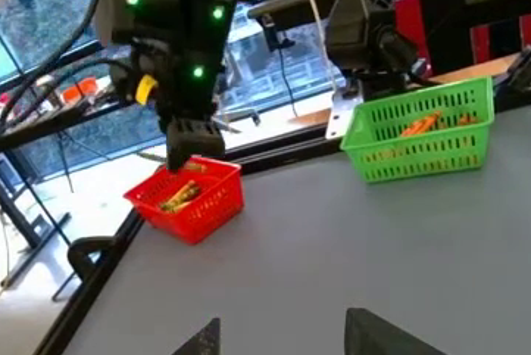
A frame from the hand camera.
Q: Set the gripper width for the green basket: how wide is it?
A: 15.7 cm
